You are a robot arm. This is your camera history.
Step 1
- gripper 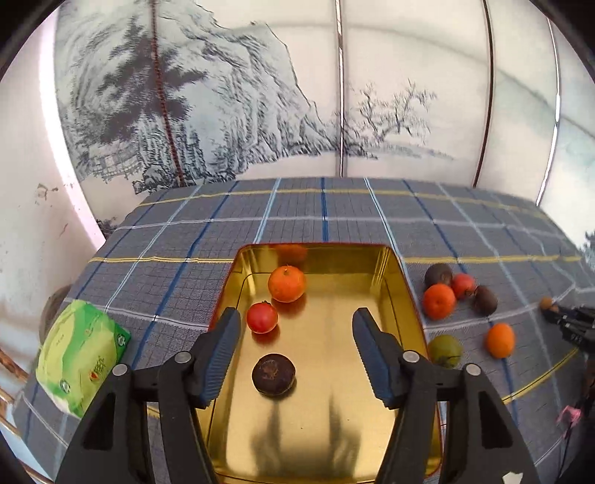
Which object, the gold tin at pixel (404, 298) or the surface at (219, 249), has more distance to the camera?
surface at (219, 249)
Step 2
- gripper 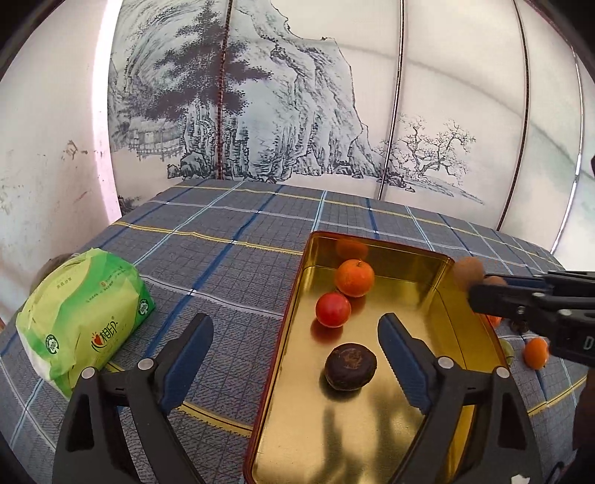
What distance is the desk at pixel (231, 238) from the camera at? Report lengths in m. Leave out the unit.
0.314
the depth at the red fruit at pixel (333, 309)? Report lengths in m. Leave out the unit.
0.184
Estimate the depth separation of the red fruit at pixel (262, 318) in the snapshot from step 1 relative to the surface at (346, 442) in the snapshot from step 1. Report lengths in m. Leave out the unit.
0.071
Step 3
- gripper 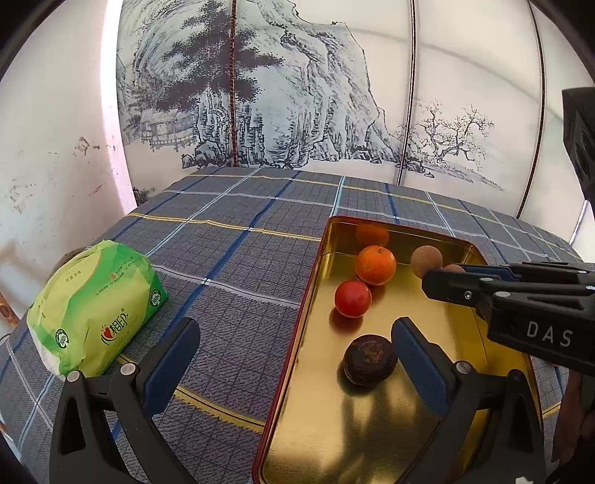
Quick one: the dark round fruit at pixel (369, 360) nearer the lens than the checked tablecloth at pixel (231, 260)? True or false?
True.
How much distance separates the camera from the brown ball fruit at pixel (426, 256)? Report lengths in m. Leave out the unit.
0.134
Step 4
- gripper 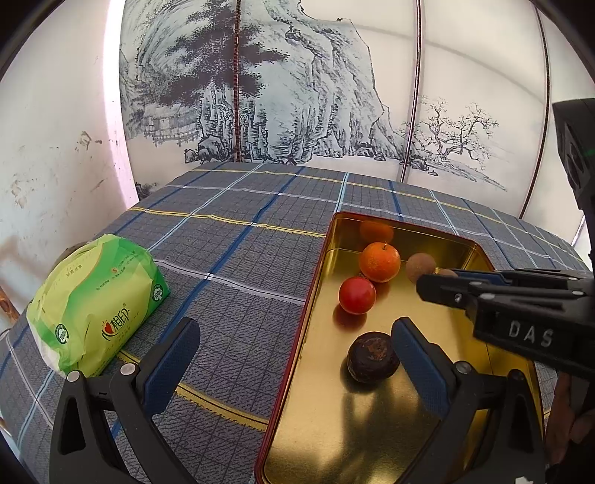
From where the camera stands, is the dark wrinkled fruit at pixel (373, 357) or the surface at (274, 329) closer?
dark wrinkled fruit at pixel (373, 357)
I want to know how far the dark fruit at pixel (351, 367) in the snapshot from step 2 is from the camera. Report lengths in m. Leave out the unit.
0.140
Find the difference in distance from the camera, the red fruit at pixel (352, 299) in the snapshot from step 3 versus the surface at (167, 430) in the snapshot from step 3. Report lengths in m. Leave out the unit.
0.076
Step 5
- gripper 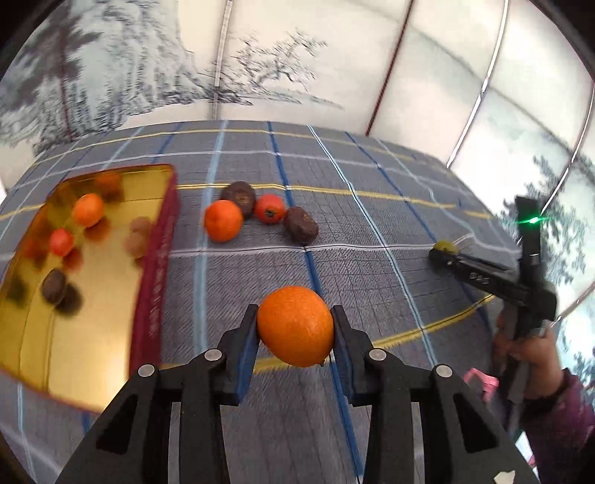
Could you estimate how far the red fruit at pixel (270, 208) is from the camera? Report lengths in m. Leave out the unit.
0.229
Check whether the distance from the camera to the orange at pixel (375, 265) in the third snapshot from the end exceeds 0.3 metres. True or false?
False.
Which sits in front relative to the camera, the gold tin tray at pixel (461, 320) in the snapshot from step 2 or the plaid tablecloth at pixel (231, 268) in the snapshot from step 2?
gold tin tray
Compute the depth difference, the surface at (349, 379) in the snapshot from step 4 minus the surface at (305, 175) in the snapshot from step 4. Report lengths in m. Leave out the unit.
-0.330
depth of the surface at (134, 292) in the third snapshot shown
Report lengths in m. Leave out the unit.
0.149
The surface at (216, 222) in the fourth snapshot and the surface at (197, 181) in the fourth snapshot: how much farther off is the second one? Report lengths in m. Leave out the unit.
0.142
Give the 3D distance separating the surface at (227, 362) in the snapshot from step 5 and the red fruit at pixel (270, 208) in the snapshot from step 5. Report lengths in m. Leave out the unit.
0.177
